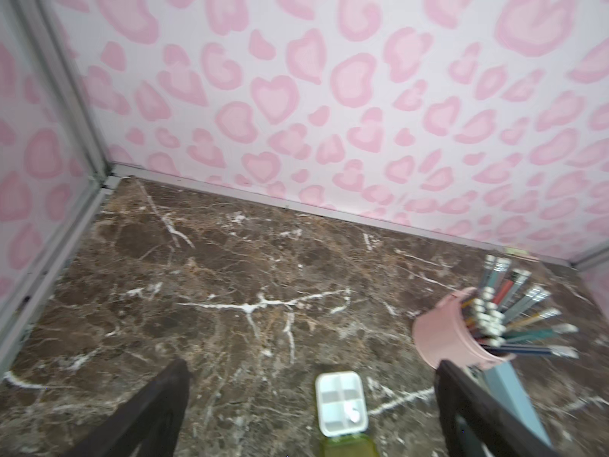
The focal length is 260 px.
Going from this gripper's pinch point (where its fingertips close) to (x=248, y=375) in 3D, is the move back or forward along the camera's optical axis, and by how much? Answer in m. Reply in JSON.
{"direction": "forward", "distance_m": 0.256}

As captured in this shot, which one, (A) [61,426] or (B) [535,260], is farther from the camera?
(B) [535,260]

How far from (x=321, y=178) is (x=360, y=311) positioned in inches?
9.80

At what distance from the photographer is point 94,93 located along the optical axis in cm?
39.7

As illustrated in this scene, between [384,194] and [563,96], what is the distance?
0.30 metres

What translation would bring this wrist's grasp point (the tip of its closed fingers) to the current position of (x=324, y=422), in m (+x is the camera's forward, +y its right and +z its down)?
(0.234, 0.024, 0.184)

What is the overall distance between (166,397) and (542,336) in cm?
43.1

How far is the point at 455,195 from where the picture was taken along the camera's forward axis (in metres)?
0.54

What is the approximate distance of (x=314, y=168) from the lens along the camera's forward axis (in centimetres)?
49.7

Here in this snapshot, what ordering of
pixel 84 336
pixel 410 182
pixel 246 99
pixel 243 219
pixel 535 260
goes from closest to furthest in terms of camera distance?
1. pixel 84 336
2. pixel 246 99
3. pixel 243 219
4. pixel 410 182
5. pixel 535 260

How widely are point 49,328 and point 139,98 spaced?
0.32 meters

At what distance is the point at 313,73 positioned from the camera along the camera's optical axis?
367mm

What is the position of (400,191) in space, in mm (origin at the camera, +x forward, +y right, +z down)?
(535, 204, -74)

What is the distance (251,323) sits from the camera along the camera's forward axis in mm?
389

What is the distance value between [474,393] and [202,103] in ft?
1.49

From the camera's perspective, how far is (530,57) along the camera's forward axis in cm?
34.3

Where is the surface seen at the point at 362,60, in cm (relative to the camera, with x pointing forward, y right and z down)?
(35.3, 8.0, -21.8)

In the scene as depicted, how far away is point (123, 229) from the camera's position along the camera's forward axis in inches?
16.36

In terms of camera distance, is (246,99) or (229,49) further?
(246,99)

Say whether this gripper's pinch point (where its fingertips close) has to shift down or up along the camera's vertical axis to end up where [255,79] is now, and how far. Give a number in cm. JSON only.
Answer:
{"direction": "up", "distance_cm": 25.5}

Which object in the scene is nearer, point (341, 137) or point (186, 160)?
point (341, 137)

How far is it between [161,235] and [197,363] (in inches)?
7.90

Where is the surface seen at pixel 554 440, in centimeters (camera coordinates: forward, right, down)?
(41.0, 41.2, 32.5)

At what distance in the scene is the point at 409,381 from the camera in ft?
1.31

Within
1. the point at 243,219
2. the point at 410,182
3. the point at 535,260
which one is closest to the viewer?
the point at 243,219

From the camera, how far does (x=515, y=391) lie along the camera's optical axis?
14.53 inches

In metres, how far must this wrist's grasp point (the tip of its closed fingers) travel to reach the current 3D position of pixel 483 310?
0.30
